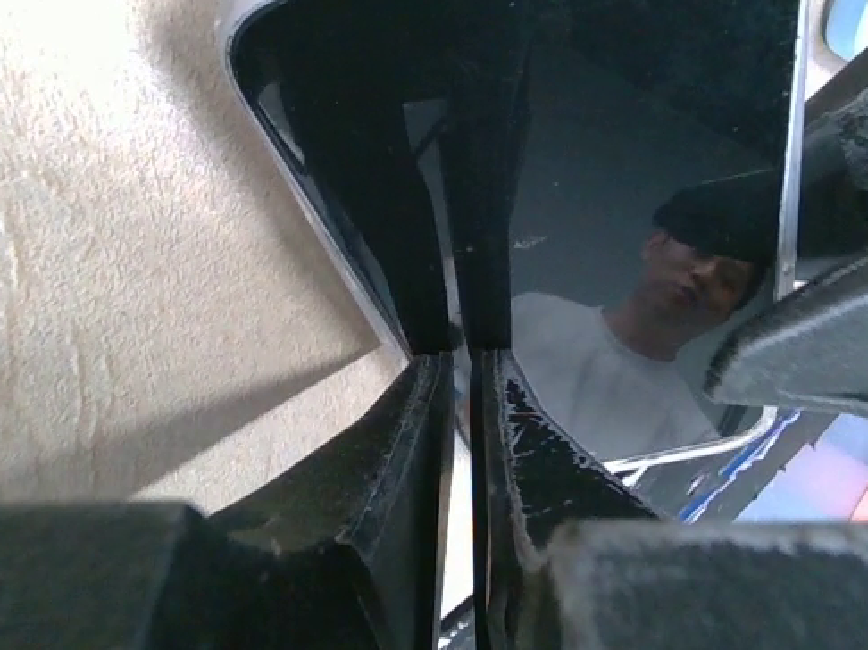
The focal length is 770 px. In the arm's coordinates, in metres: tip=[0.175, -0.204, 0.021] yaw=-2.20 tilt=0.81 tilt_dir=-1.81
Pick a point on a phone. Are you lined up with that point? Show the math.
Phone: at (513, 27)
Going straight down, the gripper lands at: (409, 324)
Gap right in the image: about -0.009 m (as if seen from straight overhead; perspective puts the point's pixel right of the landing spot)
Gap up in the image: about 0.072 m
Image right, in the arm's axes = (cos(yaw), sin(yaw)) = (cos(-2.20), sin(-2.20)) = (-0.589, -0.808)
Image up, in the arm's axes = (-sin(yaw), cos(yaw)) = (0.808, -0.589)
Move = gap right * image right + gap up * image up = -0.009 * (-0.589, -0.808) + 0.072 * (0.808, -0.589) = (0.063, -0.035) m
Target = tip + move = (0.175, -0.204) + (0.063, -0.035) = (0.238, -0.239) m
Length of the move = sqrt(0.063^2 + (-0.035)^2) = 0.072 m
Lined up (within 0.02 m)? 0.072 >= 0.02, so no
